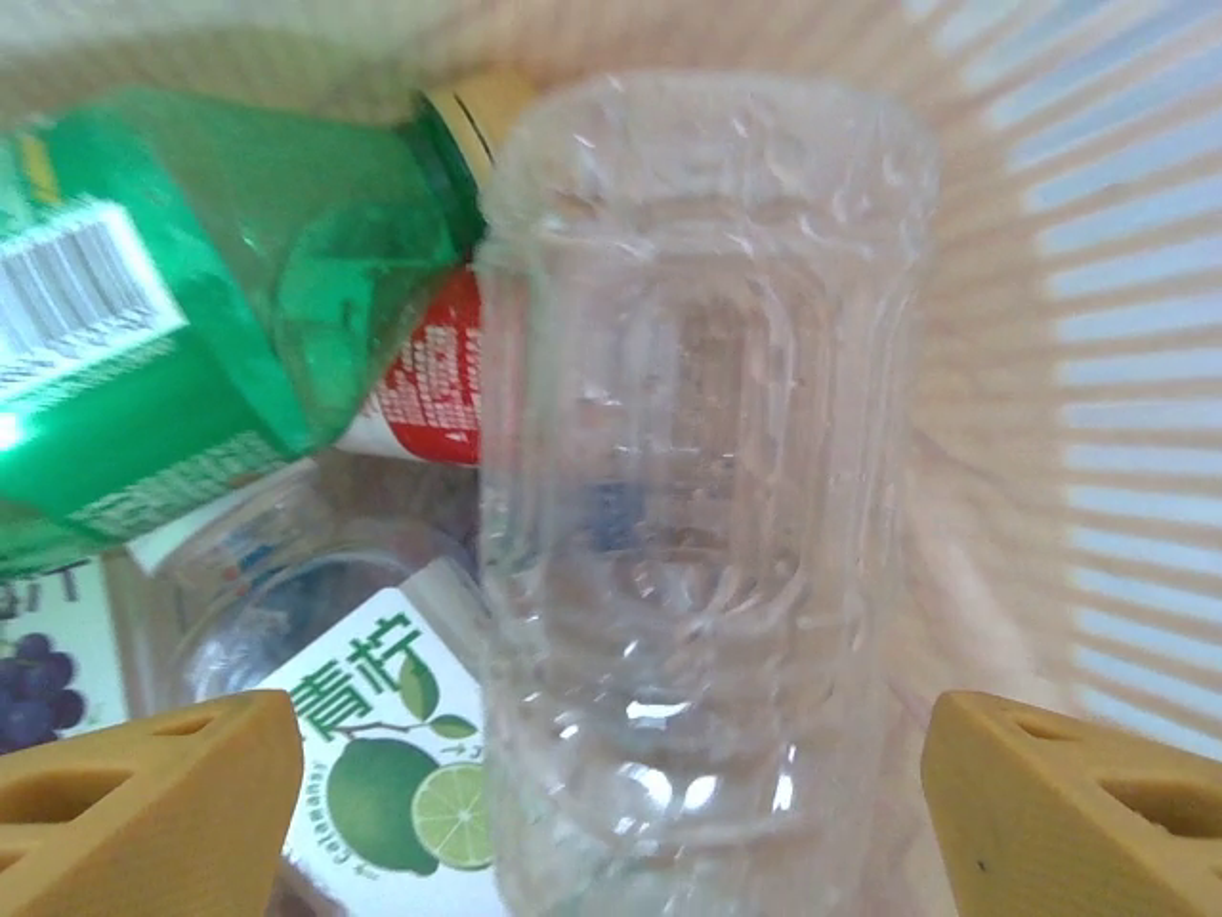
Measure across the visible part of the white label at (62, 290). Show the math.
True span: about 1.8 cm
Edge pixels: (36, 228), (94, 363)
Apparent span = sqrt((94 - 36)^2 + (363 - 228)^2) = 147 px
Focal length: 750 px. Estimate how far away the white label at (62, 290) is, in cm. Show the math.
Depth = focal length * true span / apparent span = 750 * 1.8 / 147 = 9.2 cm
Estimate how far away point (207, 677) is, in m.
0.152
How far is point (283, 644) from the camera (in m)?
0.148
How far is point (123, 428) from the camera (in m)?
0.101
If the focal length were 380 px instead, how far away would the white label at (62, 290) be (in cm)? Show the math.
Depth = focal length * true span / apparent span = 380 * 1.8 / 147 = 4.7 cm
